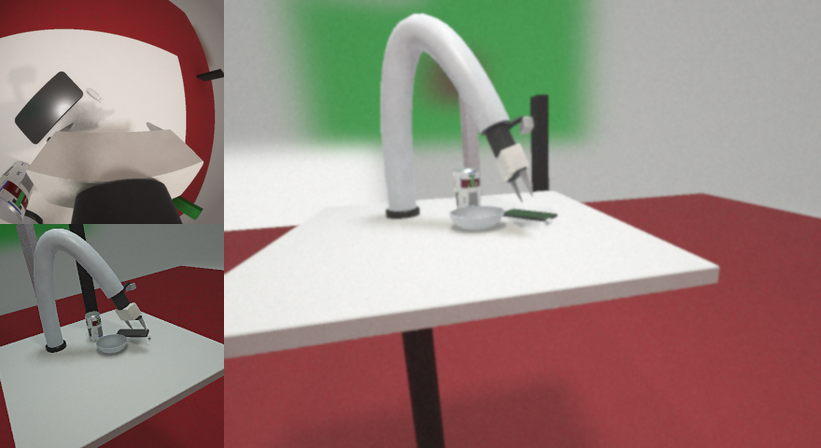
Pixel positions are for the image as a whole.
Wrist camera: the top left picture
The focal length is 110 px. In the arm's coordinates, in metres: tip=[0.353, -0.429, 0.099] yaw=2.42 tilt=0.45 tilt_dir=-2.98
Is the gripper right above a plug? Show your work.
Plug: pixel (94, 94)
Where the gripper would land: (100, 121)
Offset right in the picture ≈ -0.014 m
Offset up in the picture ≈ 0.052 m
Picture right, in the arm's axes = (cos(yaw), sin(yaw)) = (cos(2.42), sin(2.42)) = (-0.751, 0.661)
Picture up, in the arm's axes = (-sin(yaw), cos(yaw)) = (-0.661, -0.751)
Move = offset right × picture right + offset up × picture up = -0.014 × (-0.751, 0.661) + 0.052 × (-0.661, -0.751) = (-0.024, -0.048) m
New position = tip + move = (0.353, -0.429) + (-0.024, -0.048) = (0.329, -0.477) m
Distance to move = √((-0.024)² + (-0.048)²) = 0.054 m
Lined up (within 0.02 m)? 0.054 ≥ 0.02, so no
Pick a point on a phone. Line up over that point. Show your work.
Phone: pixel (48, 106)
Where the gripper would land: (100, 121)
Offset right in the picture ≈ -0.102 m
Offset up in the picture ≈ 0.028 m
Picture right, in the arm's axes = (cos(yaw), sin(yaw)) = (cos(2.42), sin(2.42)) = (-0.751, 0.661)
Picture up, in the arm's axes = (-sin(yaw), cos(yaw)) = (-0.661, -0.751)
Move = offset right × picture right + offset up × picture up = -0.102 × (-0.751, 0.661) + 0.028 × (-0.661, -0.751) = (0.058, -0.088) m
New position = tip + move = (0.353, -0.429) + (0.058, -0.088) = (0.411, -0.517) m
Distance to move = √(0.058² + (-0.088)²) = 0.105 m
Lined up already (within 0.02 m)? 0.105 ≥ 0.02, so no
